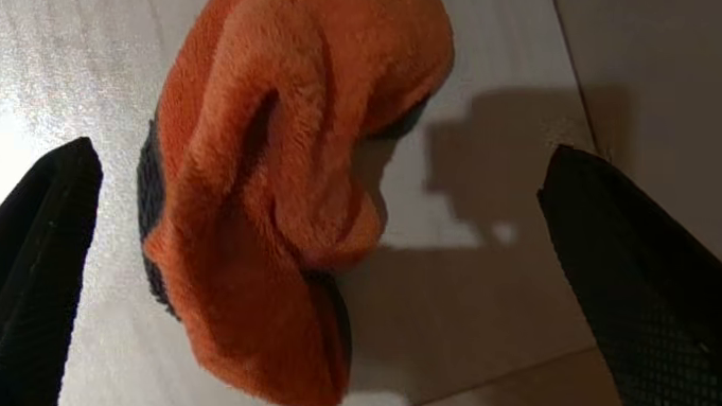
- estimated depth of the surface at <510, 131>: 11 in
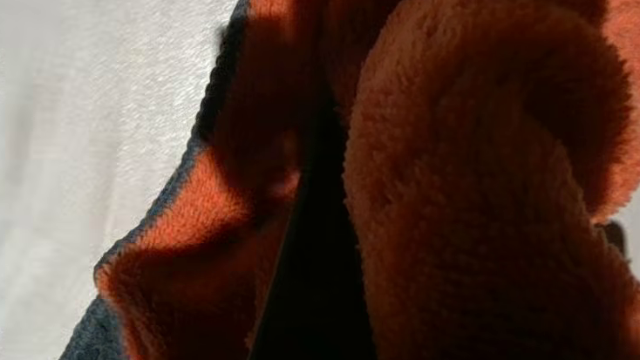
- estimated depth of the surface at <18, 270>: 7 in
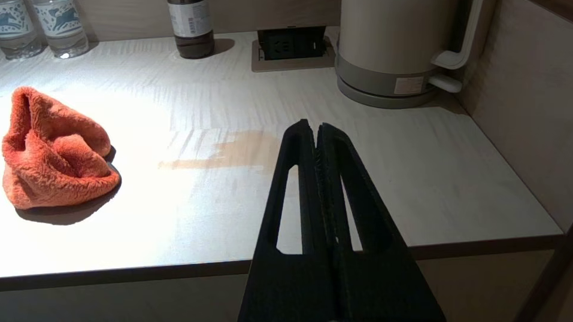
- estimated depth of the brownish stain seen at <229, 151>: 18 in
